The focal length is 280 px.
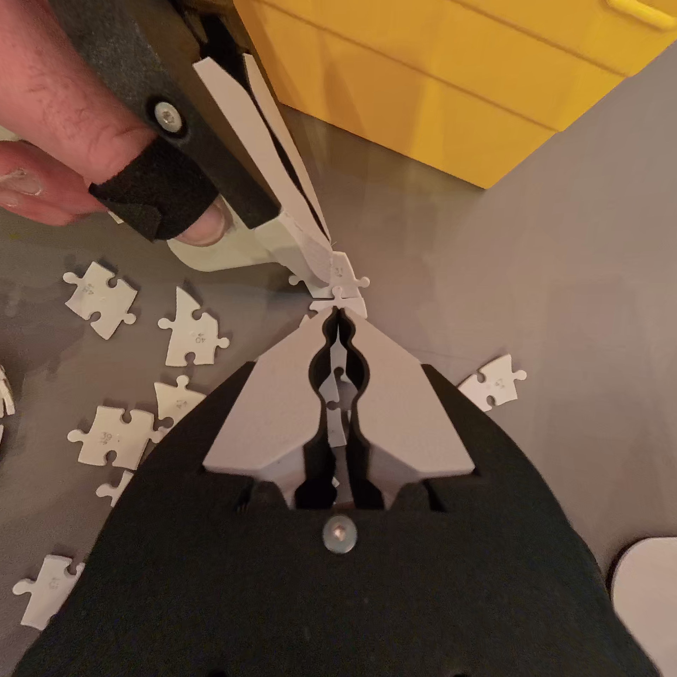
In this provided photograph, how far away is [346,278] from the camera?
0.154 meters

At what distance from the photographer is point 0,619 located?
0.413 feet

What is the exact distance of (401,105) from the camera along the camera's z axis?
0.465 feet

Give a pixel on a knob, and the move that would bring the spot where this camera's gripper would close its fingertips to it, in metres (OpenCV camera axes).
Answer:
(337, 293), offset (-0.001, -0.010, 0.004)

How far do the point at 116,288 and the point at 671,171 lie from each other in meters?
0.352

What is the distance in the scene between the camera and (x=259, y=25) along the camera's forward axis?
0.130 m

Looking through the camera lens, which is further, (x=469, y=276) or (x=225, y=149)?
(x=469, y=276)

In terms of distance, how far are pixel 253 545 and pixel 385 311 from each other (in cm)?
13.1

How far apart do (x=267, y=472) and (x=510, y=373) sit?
14.9cm

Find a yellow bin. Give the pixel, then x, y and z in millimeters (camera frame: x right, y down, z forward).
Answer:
(439, 91), at (46, -111, 128)

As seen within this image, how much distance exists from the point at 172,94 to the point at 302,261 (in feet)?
0.211

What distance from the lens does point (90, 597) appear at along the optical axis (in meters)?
0.045

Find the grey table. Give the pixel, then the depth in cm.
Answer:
(513, 293), 17.0 cm

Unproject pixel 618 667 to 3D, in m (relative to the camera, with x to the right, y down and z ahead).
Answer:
(0.039, 0.046, 0.039)

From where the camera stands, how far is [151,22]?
0.060m

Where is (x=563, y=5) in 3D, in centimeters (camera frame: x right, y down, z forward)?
(7.0, -10.3, 8.8)

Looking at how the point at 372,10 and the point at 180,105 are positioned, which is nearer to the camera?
the point at 180,105

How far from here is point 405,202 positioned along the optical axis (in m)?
0.170

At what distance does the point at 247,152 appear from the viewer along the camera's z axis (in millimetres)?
84

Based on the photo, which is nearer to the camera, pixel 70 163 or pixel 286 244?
pixel 70 163
